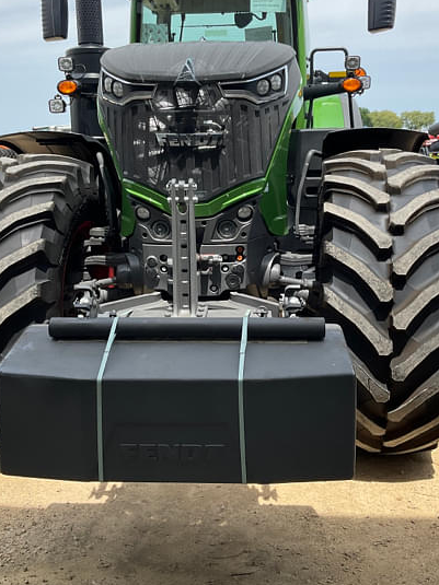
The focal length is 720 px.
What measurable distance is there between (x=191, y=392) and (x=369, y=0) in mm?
3623

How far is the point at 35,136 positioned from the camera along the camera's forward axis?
4.03 meters

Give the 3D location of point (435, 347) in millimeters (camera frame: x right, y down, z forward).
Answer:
(878, 222, 2961)

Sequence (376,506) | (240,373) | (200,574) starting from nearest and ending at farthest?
(240,373), (200,574), (376,506)

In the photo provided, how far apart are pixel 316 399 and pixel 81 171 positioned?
6.58 feet

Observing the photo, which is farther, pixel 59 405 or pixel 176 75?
pixel 176 75

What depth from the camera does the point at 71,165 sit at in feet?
11.8

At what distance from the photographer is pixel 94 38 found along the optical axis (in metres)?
5.32

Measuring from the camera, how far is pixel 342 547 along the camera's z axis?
3158mm

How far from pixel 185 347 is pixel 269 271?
1453mm

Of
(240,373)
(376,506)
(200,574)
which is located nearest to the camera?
(240,373)

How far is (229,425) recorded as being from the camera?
2293mm

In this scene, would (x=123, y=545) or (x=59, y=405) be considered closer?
(x=59, y=405)

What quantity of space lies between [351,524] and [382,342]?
3.19 ft

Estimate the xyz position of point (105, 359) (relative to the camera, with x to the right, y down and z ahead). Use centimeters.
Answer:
(-37, 22, 236)

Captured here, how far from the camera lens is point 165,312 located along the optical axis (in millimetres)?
3359

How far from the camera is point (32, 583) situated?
9.57 feet

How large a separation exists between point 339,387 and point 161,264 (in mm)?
1674

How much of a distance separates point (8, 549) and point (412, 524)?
1.80m

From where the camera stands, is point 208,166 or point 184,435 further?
point 208,166

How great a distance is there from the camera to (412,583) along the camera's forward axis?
2895 millimetres

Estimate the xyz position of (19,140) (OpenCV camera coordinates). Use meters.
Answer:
(-1.15, -0.88, 4.14)

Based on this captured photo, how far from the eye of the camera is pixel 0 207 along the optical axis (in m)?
3.28
